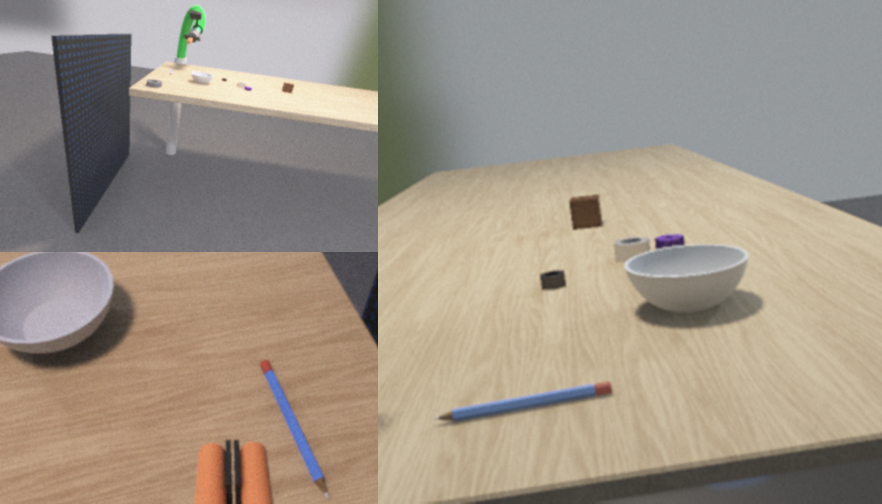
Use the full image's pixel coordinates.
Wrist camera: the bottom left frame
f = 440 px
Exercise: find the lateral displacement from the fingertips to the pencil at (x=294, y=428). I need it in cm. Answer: Roughly 4.6 cm right.
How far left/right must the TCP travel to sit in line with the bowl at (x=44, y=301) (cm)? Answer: Probably 16.3 cm left.
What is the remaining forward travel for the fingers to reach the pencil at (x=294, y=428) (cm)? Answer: 14.8 cm in the pointing direction.
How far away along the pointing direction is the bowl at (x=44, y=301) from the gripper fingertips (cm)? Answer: Around 26.3 cm to go.
